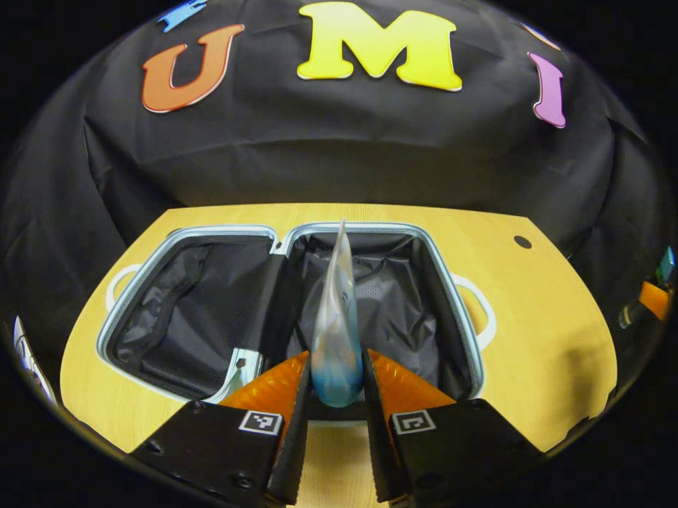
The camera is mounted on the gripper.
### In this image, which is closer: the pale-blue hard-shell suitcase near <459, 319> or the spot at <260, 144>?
The pale-blue hard-shell suitcase near <459, 319>, I think.

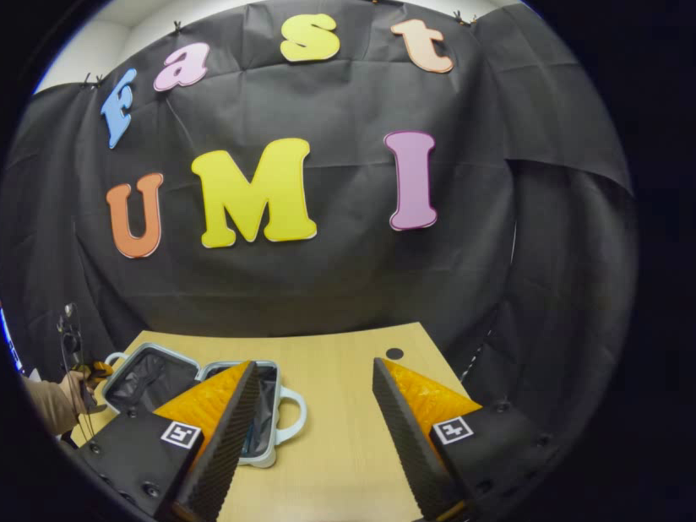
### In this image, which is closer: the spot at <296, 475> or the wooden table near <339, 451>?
The spot at <296, 475>, I think.

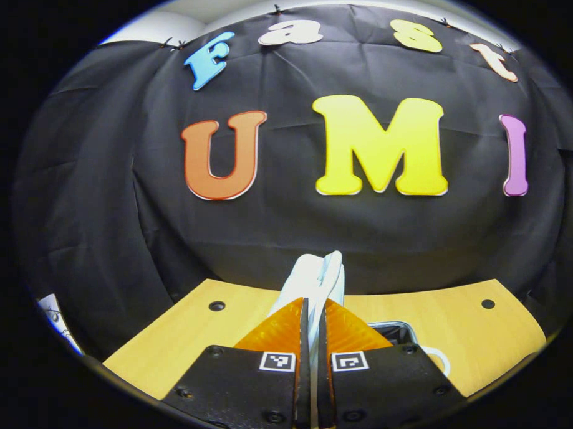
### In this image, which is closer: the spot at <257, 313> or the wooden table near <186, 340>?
The wooden table near <186, 340>, I think.

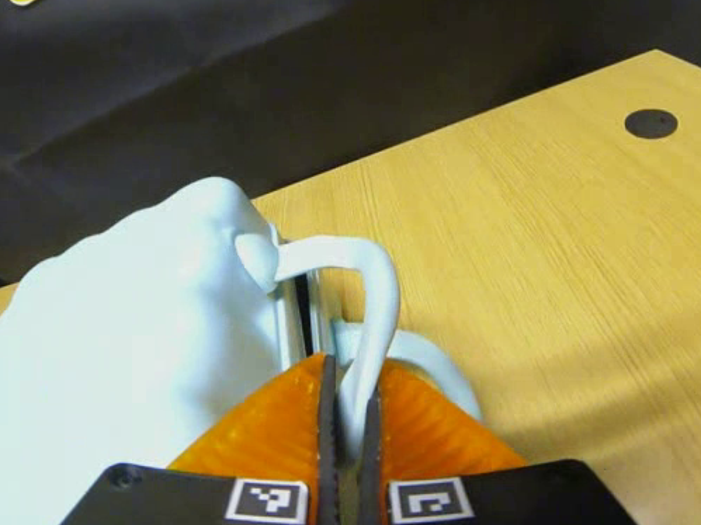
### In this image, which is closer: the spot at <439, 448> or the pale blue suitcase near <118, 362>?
The spot at <439, 448>, I think.

